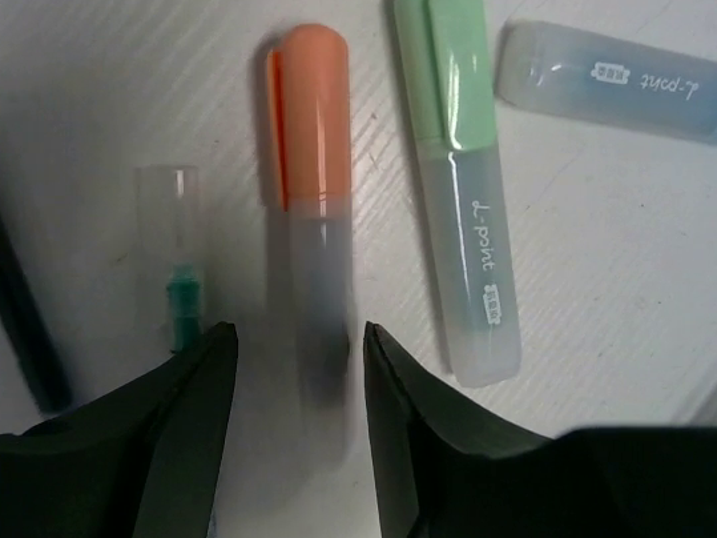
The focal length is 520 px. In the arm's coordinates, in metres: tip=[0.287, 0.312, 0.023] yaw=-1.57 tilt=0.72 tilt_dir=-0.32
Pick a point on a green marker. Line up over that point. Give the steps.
Green marker: pixel (440, 17)
Where the gripper would land: (297, 334)
Gap right in the picture ≈ 0.035 m
Gap up in the picture ≈ 0.085 m
Picture right, in the arm's axes = (cos(yaw), sin(yaw)) = (cos(-1.57), sin(-1.57)) = (0.001, -1.000)
Picture up, in the arm's axes = (-sin(yaw), cos(yaw)) = (1.000, 0.001)
Move = gap right × picture right + gap up × picture up = 0.035 × (0.001, -1.000) + 0.085 × (1.000, 0.001) = (0.085, -0.035) m
Target = tip + move = (0.287, 0.312) + (0.085, -0.035) = (0.372, 0.277) m
Length of the move = √(0.085² + (-0.035)²) = 0.092 m
Lined up before moving (within 0.02 m)? 0.092 ≥ 0.02, so no
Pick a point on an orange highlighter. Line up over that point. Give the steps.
Orange highlighter: pixel (307, 67)
Where the gripper would land: (297, 334)
Gap right in the picture ≈ 0.000 m
Gap up in the picture ≈ 0.071 m
Picture right, in the arm's axes = (cos(yaw), sin(yaw)) = (cos(-1.57), sin(-1.57)) = (0.001, -1.000)
Picture up, in the arm's axes = (-sin(yaw), cos(yaw)) = (1.000, 0.001)
Move = gap right × picture right + gap up × picture up = 0.000 × (0.001, -1.000) + 0.071 × (1.000, 0.001) = (0.071, 0.000) m
Target = tip + move = (0.287, 0.312) + (0.071, 0.000) = (0.358, 0.312) m
Length of the move = √(0.071² + 0.000²) = 0.071 m
Lined up before moving (within 0.02 m)? 0.071 ≥ 0.02, so no
